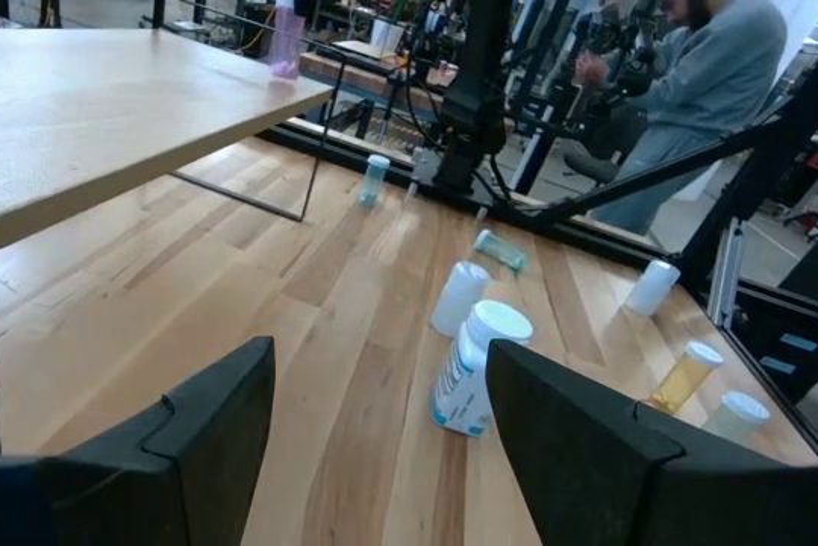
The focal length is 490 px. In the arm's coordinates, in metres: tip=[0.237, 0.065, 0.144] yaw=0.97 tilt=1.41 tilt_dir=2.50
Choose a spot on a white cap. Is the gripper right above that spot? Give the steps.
White cap: pixel (741, 402)
Where the gripper would land: below the image
Error right in the image ≈ 0.308 m
Error up in the image ≈ 0.172 m
Image right, in the arm's axes = (cos(yaw), sin(yaw)) = (cos(0.97), sin(0.97)) = (0.565, 0.825)
Image up, in the arm's axes = (-sin(yaw), cos(yaw)) = (-0.825, 0.565)
Move = error right × image right + error up × image up = 0.308 × (0.565, 0.825) + 0.172 × (-0.825, 0.565) = (0.032, 0.351) m
Target = tip + move = (0.237, 0.065) + (0.032, 0.351) = (0.269, 0.416) m
Length of the move = √(0.032² + 0.351²) = 0.352 m
Lined up (within 0.02 m)? 0.352 ≥ 0.02, so no
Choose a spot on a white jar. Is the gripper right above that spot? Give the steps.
White jar: pixel (496, 320)
Where the gripper would land: below the image
Error right in the image ≈ 0.107 m
Error up in the image ≈ 0.168 m
Image right, in the arm's axes = (cos(yaw), sin(yaw)) = (cos(0.97), sin(0.97)) = (0.565, 0.825)
Image up, in the arm's axes = (-sin(yaw), cos(yaw)) = (-0.825, 0.565)
Move = error right × image right + error up × image up = 0.107 × (0.565, 0.825) + 0.168 × (-0.825, 0.565) = (-0.078, 0.183) m
Target = tip + move = (0.237, 0.065) + (-0.078, 0.183) = (0.159, 0.248) m
Length of the move = √((-0.078)² + 0.183²) = 0.199 m
Lined up (within 0.02 m)? 0.199 ≥ 0.02, so no
